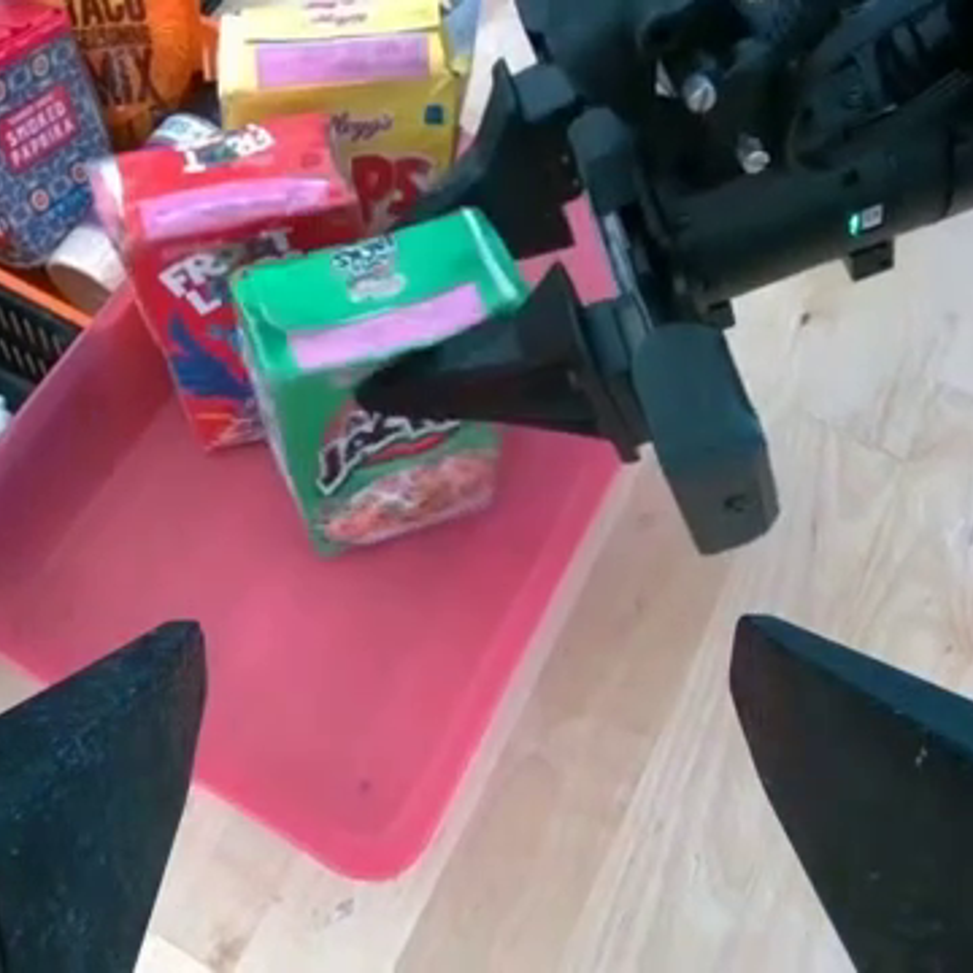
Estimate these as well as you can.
**Compared with the green carton near column 347, row 306, is the pink plastic tray near column 112, row 531 on the right or the left in the picture?**
left

**The pink plastic tray near column 112, row 531: which way does the yellow carton near column 347, row 58 have to move to get there, right or left?**
left

**Lateral avoidance of the red carton near column 231, row 201: which direction should the gripper move?**
right

**Where is the green carton near column 347, row 306 vertically in the frame compared to the yellow carton near column 347, row 58, up or down?**
down

**Which way in the image, up or down, should the robot move the pink plastic tray near column 112, row 531 to put it at the red carton near column 231, row 201?**
up

